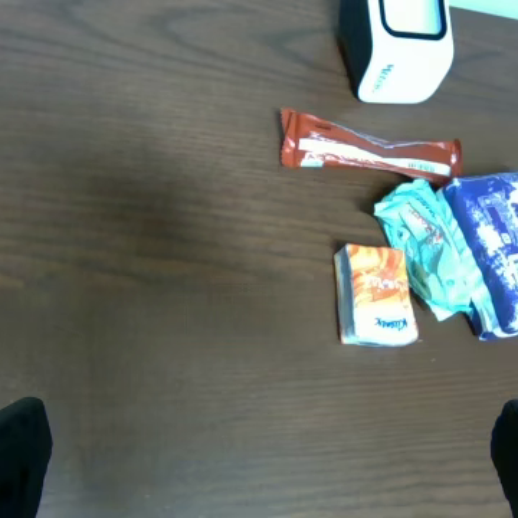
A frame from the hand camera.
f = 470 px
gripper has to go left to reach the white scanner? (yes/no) no
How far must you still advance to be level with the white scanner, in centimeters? 38.1 cm
